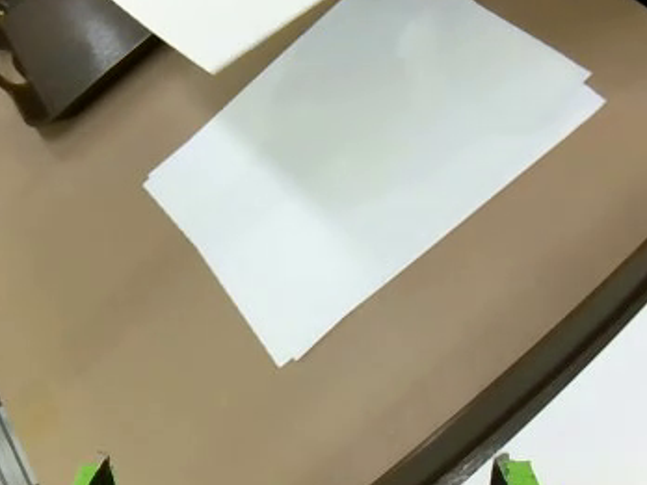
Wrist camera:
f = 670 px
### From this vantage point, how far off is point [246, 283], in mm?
469mm

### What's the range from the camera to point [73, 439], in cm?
45.9cm

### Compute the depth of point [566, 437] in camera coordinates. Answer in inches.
14.1in

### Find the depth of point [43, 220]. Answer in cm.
55.6cm

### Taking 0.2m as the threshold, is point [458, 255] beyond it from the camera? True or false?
true

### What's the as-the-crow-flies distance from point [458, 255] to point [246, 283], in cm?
14.8cm

